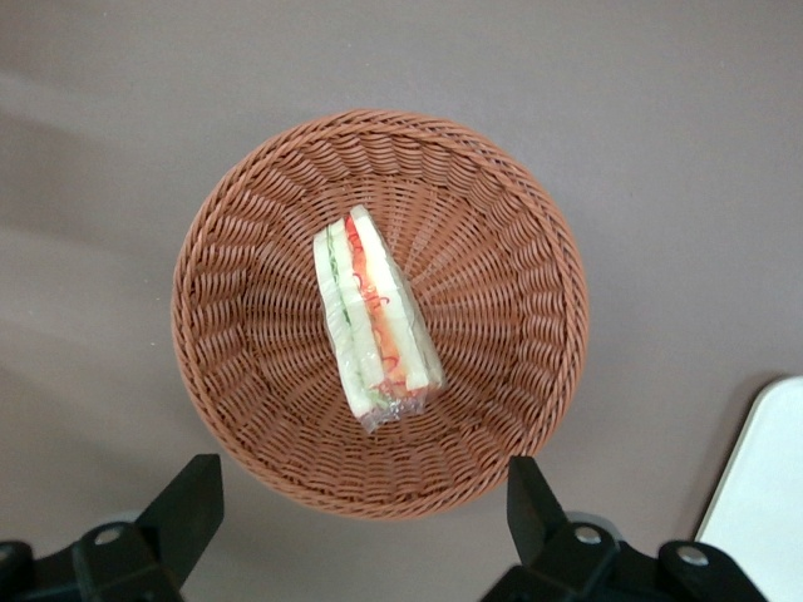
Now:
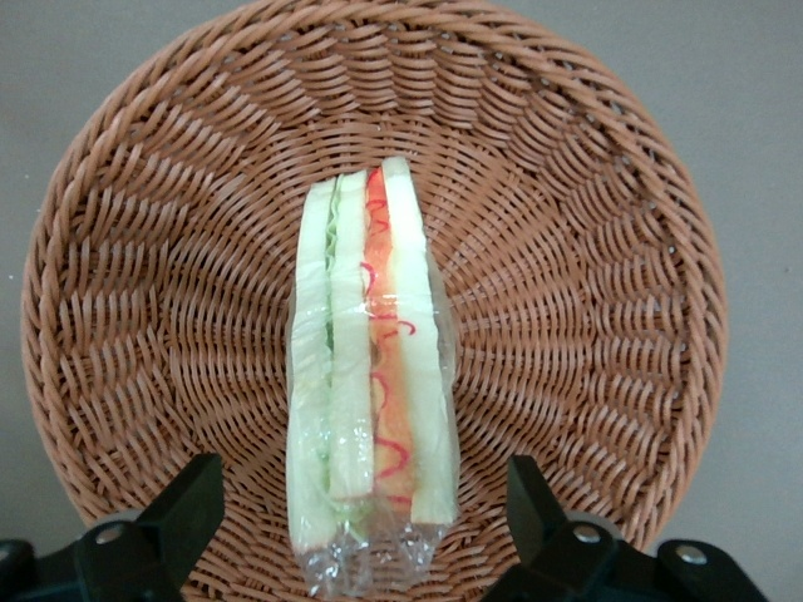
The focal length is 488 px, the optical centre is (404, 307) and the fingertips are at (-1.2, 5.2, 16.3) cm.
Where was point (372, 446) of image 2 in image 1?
[380, 361]
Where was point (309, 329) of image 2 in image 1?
[335, 316]
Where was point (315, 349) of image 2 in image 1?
[340, 325]
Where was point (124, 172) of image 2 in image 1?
[209, 262]
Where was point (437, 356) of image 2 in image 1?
[403, 309]
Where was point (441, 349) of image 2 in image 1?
[404, 305]
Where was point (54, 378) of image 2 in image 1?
[204, 389]
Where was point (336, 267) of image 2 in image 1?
[340, 279]
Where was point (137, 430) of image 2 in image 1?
[255, 411]
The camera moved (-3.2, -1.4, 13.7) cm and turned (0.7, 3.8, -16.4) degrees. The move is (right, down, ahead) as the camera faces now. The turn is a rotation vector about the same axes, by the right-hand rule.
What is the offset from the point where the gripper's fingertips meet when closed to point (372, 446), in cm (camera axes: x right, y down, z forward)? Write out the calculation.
Same point in image 1: (380, 361)
Lens distortion: small
With the camera's turn undone = (380, 361) rotated by (-0.7, -3.8, 16.4) degrees = (333, 354)
Disparity in y = 354 − 446 = -92 px
Pixels from centre = 354 − 307 = 47 px
Depth = (focal length × move down − pixels from centre × move ahead) / disparity = (488 × (-1.4) − 47 × 13.7) / (-92) = (-683.2 − 643.9) / (-92) = -1327.1 / (-92) = 14.4 cm
Right of the camera = (x − centre x) × depth / focal length = (372 − 404) × 14.4 / 488 = -0.9 cm
Down from the camera = (y − centre y) × depth / focal length = (446 − 307) × 14.4 / 488 = 4.1 cm
From the fingertips = (right, down, depth) − fingertips = (-0.9, 4.1, 14.4) − (-1.2, 5.2, 16.3) = (0.3, -1.1, -1.9) cm
Is that point where the fingertips would close? maybe
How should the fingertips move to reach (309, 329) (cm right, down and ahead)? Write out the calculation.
Same point in image 1: (335, 316)
Lens distortion: small
With the camera's turn undone = (335, 316) rotated by (-0.7, -3.8, 16.4) degrees = (301, 297)
Disparity in y = 297 − 329 = -32 px
Pixels from centre = 297 − 307 = -10 px
Depth = (focal length × move down − pixels from centre × move ahead) / disparity = (488 × (-1.4) − (-10) × 13.7) / (-32) = (-683.2 − (-137)) / (-32) = -546.2 / (-32) = 17.1 cm
Right of the camera = (x − centre x) × depth / focal length = (309 − 404) × 17.1 / 488 = -3.3 cm
Down from the camera = (y − centre y) × depth / focal length = (329 − 307) × 17.1 / 488 = 0.8 cm
From the fingertips = (right, down, depth) − fingertips = (-3.3, 0.8, 17.1) − (-1.2, 5.2, 16.3) = (-2.1, -4.4, 0.8) cm
Is that point where the fingertips would close? no
